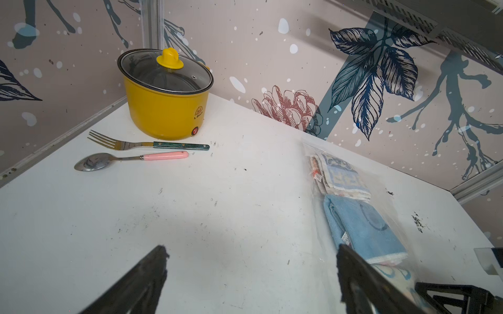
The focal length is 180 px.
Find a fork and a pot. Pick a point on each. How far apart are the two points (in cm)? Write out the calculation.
Fork: pixel (114, 144), depth ≈ 34.3 cm
Pot: pixel (168, 82), depth ≈ 31.6 cm
Difference in the image plane ≈ 15.6 cm
Depth difference = 34.3 - 31.6 = 2.7 cm
Distance = √(difference in the image plane² + depth difference²) = √(15.6² + 2.7²) = 15.8 cm
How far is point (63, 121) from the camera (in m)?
0.367
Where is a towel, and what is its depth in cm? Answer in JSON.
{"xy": [359, 227], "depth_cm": 35.9}
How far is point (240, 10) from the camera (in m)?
0.475
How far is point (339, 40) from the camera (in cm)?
48.5
